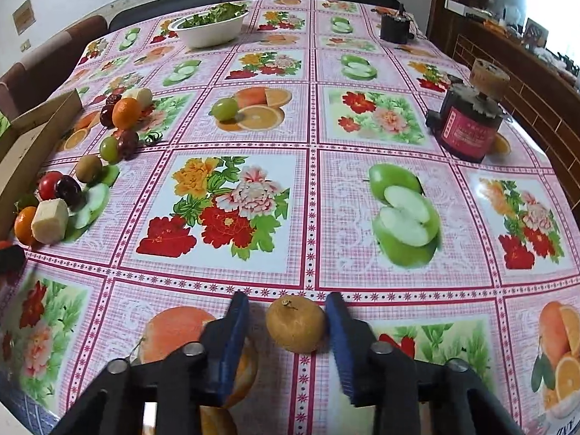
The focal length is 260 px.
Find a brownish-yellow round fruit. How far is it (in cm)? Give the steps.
Location: (296, 324)
Opposite edges: (268, 309), (322, 337)
Size in pixels = √((322 − 268)² + (337 − 309)²) = 61 px
Physical size ≈ 2.6 cm
Depth = focal length × physical size / size in pixels = 260 × 2.6 / 61 = 11.1 cm
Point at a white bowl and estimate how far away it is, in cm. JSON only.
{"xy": [220, 32], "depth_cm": 33.5}
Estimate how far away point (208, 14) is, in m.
0.352
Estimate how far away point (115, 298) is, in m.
0.131
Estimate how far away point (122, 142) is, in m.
0.195
